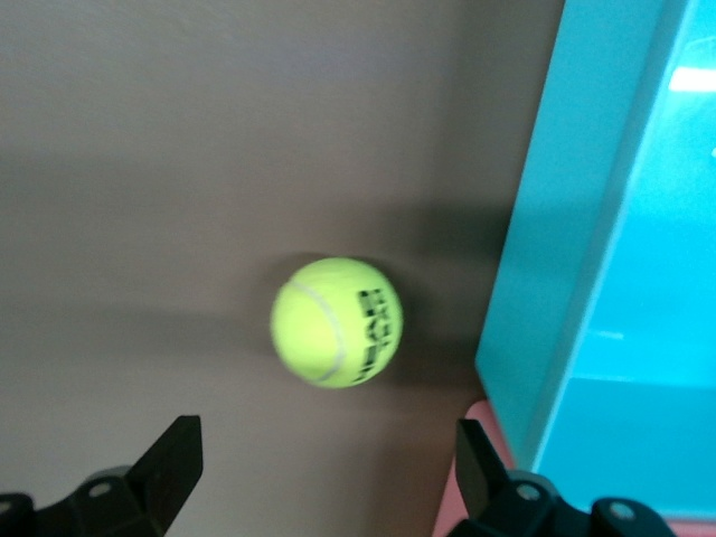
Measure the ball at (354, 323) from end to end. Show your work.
Actual size ≈ 6.7 cm
Edge pixels: (270, 323), (402, 323)
Size in pixels = 402 − 270 = 132 px
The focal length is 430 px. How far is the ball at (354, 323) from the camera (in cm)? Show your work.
Distance from the camera = focal length × actual size / size in pixels = 430 × 6.7 / 132 = 21.8 cm
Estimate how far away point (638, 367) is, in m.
0.29
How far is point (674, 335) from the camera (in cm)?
28.3
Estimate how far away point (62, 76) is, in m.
0.20
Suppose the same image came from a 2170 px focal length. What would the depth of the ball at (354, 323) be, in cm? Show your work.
Distance from the camera = focal length × actual size / size in pixels = 2170 × 6.7 / 132 = 110.1 cm
